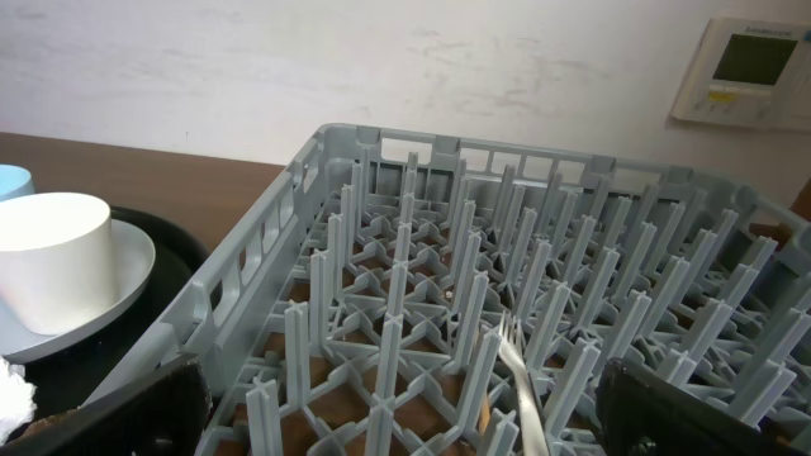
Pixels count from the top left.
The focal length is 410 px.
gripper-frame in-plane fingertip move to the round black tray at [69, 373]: 22.4 centimeters to the left, then 13.2 centimeters down
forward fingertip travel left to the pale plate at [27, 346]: 14.2 centimeters
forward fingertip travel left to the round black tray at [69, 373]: 13.4 centimeters
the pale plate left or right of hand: Left
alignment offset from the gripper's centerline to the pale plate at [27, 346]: 25.3 centimeters to the left, then 11.6 centimeters down
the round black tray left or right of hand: Left
